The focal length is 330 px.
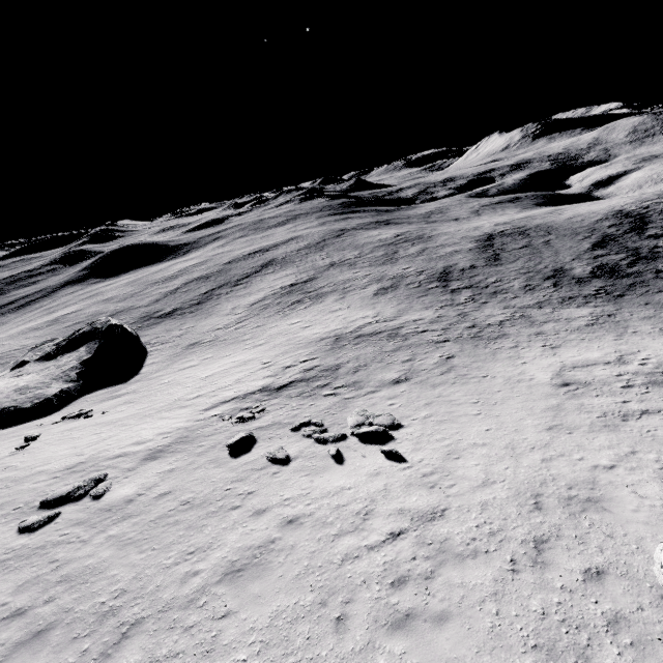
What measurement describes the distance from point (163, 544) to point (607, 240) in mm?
53340

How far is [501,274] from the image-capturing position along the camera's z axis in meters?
38.3

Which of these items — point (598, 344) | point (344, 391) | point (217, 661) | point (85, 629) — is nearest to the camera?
point (217, 661)

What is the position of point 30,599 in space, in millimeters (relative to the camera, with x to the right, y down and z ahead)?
(-7504, 6677, 8266)

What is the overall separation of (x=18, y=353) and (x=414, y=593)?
68565 mm

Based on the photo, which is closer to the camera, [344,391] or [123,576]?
[123,576]

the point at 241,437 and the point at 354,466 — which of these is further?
the point at 241,437

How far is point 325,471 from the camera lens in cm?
1170

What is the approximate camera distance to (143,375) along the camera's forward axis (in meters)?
32.6

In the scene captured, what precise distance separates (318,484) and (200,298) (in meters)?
57.1

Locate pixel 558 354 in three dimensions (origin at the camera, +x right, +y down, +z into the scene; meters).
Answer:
(13.57, 1.39, 19.78)

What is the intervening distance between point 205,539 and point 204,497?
6.59ft

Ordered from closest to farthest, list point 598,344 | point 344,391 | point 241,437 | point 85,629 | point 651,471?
point 85,629
point 651,471
point 241,437
point 344,391
point 598,344

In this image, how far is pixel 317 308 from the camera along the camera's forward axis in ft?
131

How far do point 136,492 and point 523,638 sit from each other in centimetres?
1227

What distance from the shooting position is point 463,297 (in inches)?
1334

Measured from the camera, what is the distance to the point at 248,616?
23.0ft

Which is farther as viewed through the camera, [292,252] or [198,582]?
[292,252]

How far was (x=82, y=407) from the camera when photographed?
26.2 metres

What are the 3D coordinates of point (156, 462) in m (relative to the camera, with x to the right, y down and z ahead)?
(-7.43, 5.57, 14.10)

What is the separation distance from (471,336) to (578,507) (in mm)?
16635

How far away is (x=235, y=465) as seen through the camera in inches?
511

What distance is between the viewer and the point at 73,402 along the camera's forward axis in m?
28.8
